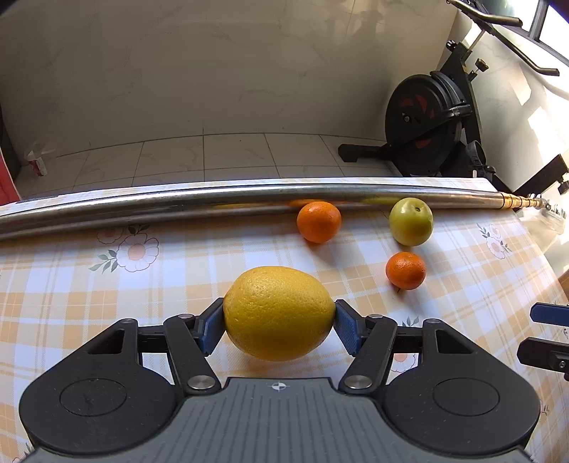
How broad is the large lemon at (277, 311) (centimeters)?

Around 5.5 centimeters

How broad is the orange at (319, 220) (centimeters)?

Around 3.6 centimeters

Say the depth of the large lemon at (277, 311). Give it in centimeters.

Around 11.6 centimeters

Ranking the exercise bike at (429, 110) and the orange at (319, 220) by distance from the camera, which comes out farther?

The exercise bike

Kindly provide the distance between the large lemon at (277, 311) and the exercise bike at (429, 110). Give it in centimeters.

Around 113.9 centimeters

